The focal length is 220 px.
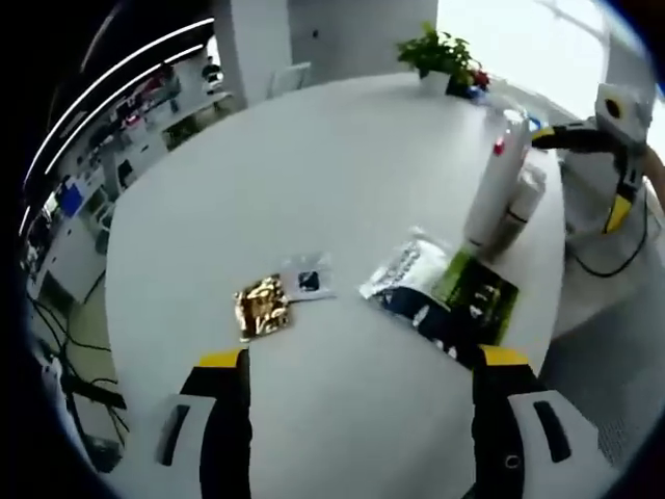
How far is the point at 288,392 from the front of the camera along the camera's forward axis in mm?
167

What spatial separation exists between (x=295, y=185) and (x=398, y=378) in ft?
1.020

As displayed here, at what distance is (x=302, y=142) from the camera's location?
43.8 centimetres

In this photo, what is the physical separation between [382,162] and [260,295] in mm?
299

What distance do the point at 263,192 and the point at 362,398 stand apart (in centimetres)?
32.7

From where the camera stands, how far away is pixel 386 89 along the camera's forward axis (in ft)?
2.558

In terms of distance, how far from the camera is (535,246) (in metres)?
0.249

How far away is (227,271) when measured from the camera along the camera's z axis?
246mm

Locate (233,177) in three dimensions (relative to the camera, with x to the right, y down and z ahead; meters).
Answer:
(-0.243, -0.159, 0.377)

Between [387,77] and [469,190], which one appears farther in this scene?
[387,77]

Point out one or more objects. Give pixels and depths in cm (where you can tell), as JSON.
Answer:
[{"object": "potted plant", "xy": [442, 52]}, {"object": "small white sachet", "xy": [309, 279], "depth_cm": 23.7}, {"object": "gold foil sachet", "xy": [262, 307], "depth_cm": 21.8}, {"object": "tall white bottle", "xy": [497, 176], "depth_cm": 15.0}, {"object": "blue-white packet", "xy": [400, 276], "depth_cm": 23.3}, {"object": "round white table", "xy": [344, 176], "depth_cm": 34.7}]

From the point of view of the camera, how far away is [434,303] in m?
0.211

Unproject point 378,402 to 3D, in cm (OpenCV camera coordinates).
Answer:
(2.2, 12.8, 16.1)

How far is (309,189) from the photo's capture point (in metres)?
0.330

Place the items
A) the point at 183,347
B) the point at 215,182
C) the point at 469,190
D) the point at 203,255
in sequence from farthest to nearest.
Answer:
1. the point at 215,182
2. the point at 469,190
3. the point at 203,255
4. the point at 183,347

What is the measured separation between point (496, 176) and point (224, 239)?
336 millimetres

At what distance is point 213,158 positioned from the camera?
45.2 centimetres

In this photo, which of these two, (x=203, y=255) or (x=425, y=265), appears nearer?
(x=425, y=265)
